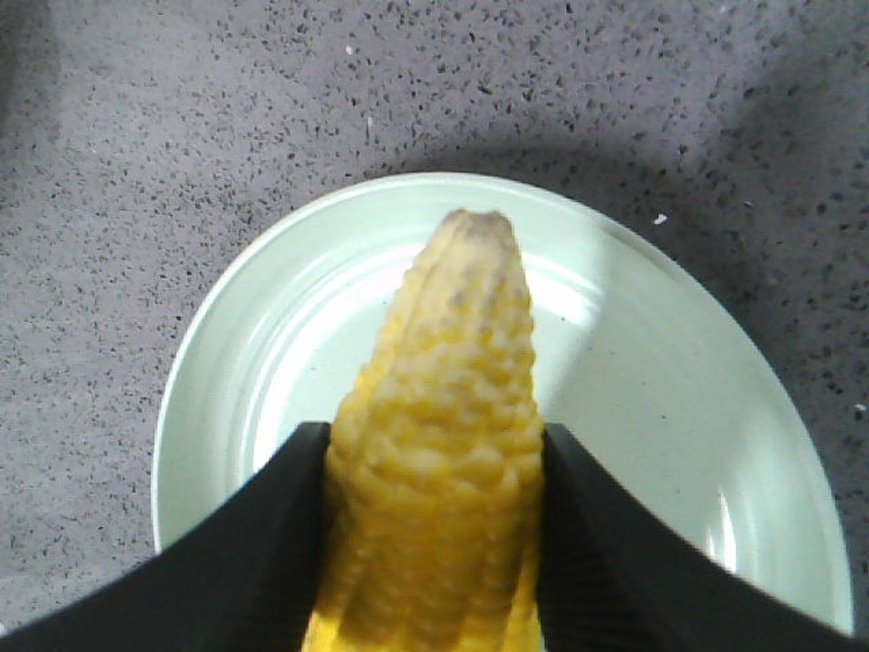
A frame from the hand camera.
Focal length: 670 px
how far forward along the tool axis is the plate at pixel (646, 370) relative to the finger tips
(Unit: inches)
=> 1.9 in
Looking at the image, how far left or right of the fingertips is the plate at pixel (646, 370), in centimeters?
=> Right by 5.3 cm
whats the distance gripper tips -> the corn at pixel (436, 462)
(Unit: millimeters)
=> 21 mm
